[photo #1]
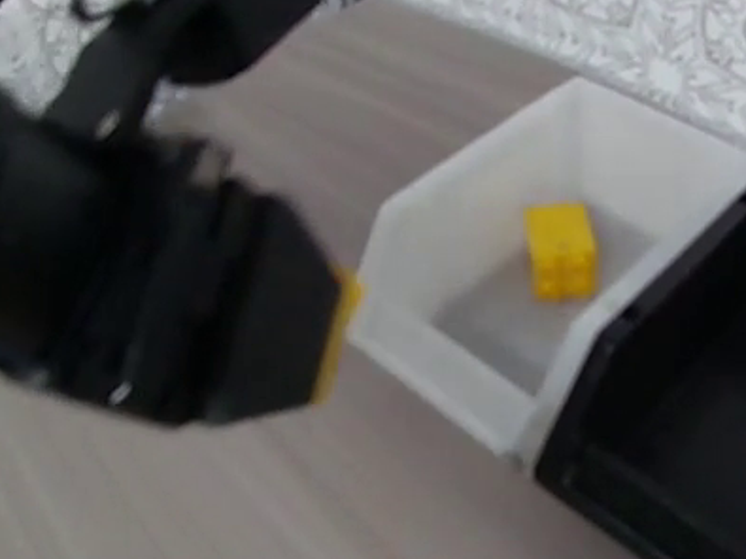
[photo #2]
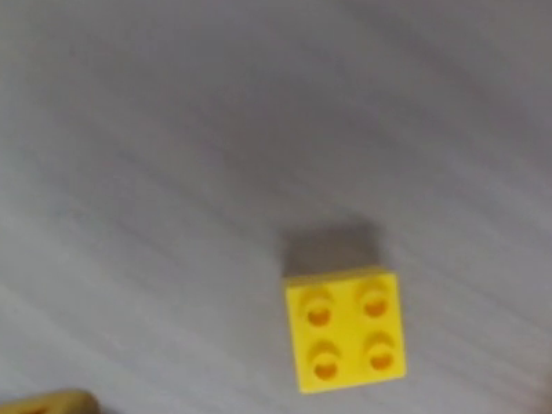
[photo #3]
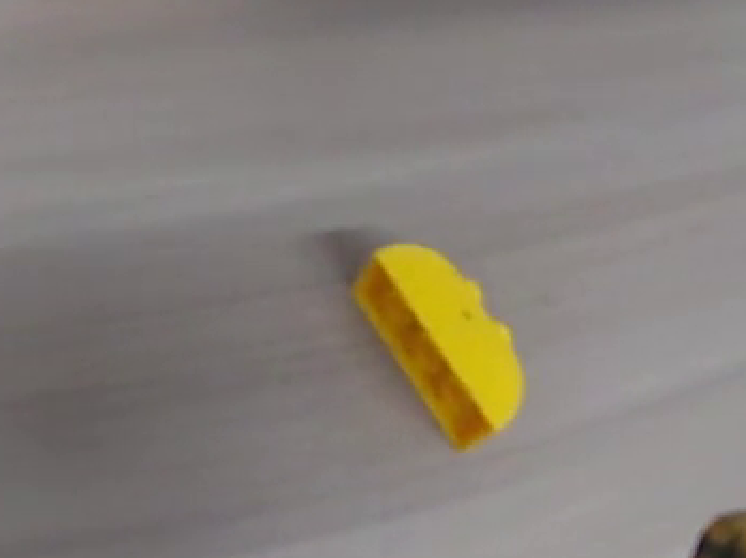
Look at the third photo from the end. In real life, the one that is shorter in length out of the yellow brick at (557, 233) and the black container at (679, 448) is the yellow brick.
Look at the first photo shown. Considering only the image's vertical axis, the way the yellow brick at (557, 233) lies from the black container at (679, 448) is up.
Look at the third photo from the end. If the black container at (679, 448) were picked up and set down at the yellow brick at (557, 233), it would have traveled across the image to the left.
